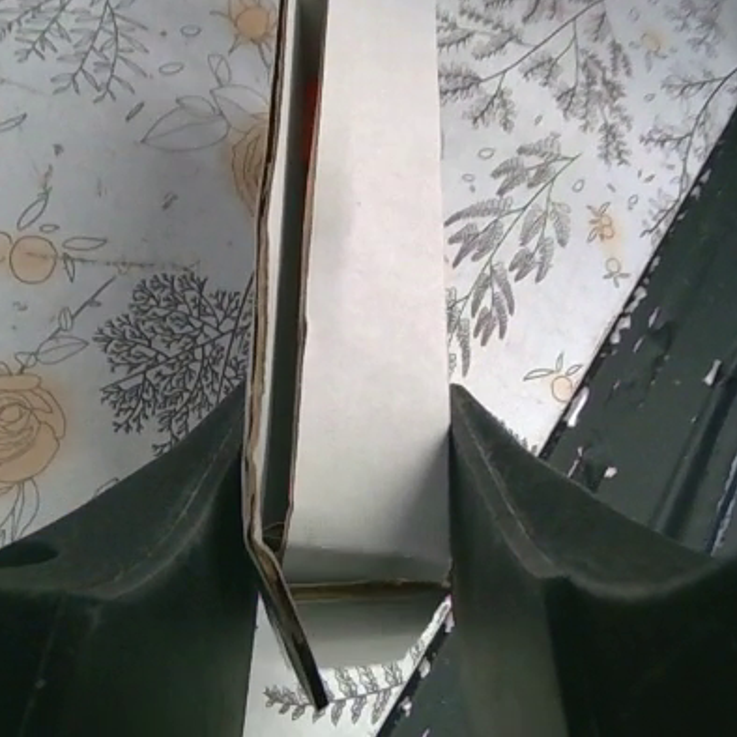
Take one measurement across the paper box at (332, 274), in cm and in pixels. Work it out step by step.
True size ≈ 3.0 cm
Edges: (259, 274), (444, 274)
Apparent size = 444 − 259 = 185 px
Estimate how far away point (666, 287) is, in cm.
28.1
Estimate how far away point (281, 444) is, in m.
0.116
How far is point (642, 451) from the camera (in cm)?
25.2
